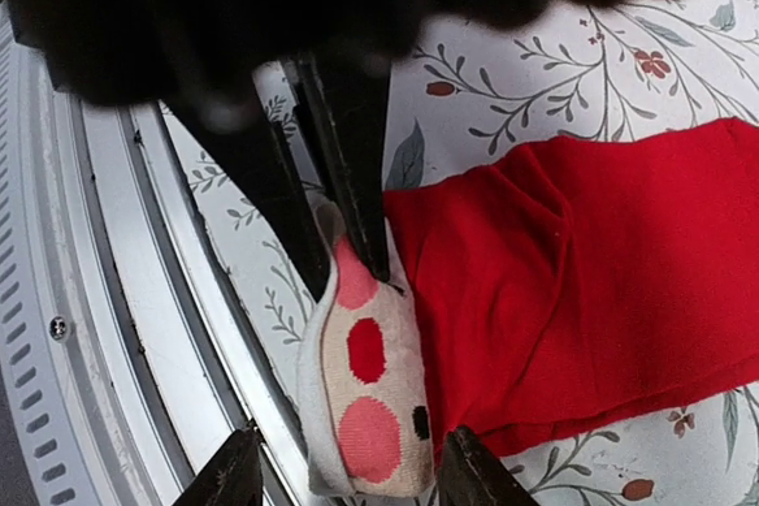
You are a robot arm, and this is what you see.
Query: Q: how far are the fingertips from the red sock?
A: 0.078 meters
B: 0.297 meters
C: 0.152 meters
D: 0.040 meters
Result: A
